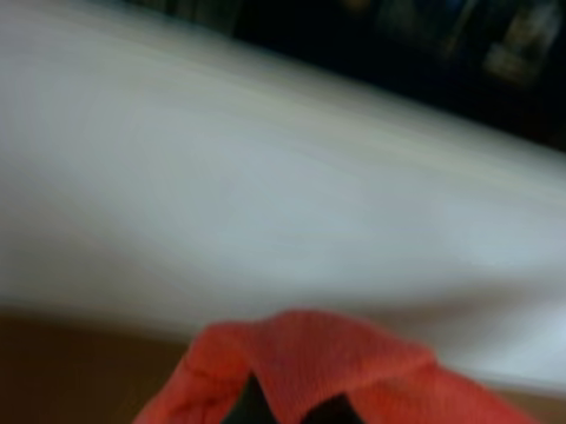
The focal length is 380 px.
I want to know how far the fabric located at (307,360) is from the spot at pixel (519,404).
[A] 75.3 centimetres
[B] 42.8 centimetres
A
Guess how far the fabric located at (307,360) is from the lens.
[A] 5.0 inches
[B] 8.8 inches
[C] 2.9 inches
C
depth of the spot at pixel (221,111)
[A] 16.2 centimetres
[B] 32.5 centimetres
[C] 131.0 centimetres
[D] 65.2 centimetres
B
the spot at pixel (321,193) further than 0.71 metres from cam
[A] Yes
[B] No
B
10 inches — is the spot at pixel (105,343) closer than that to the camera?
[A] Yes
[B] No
B
